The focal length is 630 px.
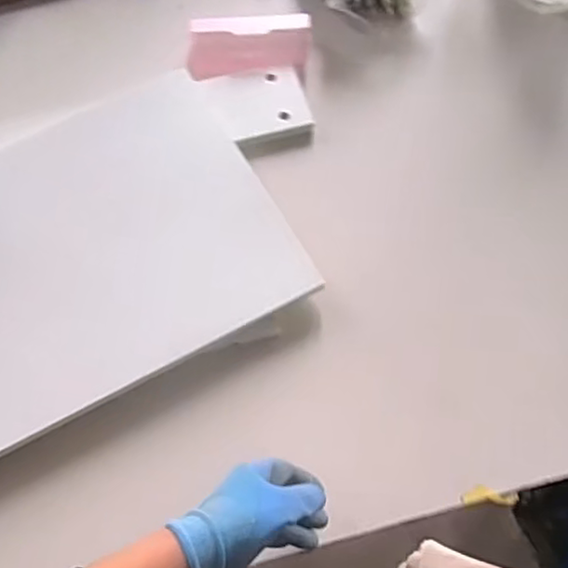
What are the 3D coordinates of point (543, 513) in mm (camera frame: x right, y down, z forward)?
(427, 385, 1108)

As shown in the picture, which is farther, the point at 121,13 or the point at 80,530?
the point at 121,13

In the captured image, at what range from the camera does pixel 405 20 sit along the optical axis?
0.872 meters

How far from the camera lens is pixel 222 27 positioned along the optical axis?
78.2 cm

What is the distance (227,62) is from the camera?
790mm

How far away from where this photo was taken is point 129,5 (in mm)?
868

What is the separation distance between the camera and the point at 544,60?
0.855 metres

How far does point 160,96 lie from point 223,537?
55.3 centimetres

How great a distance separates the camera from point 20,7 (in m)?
0.853

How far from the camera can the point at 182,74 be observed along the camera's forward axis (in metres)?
0.802

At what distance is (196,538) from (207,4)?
0.717 m

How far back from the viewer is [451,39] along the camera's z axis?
0.878 m

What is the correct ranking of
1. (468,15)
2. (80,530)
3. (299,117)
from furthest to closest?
(468,15) > (299,117) > (80,530)

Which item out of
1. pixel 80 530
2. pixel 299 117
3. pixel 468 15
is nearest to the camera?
pixel 80 530

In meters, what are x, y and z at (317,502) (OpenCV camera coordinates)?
(0.025, 0.178, 0.517)

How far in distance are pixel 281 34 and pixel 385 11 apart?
0.166 meters

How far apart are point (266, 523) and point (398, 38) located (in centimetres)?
67.3

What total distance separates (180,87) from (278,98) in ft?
0.410

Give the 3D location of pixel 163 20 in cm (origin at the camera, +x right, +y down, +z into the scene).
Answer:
(-16.6, -35.8, 85.4)

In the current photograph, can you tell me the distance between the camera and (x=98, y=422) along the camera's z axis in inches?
26.29

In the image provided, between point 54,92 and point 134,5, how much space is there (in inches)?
7.12
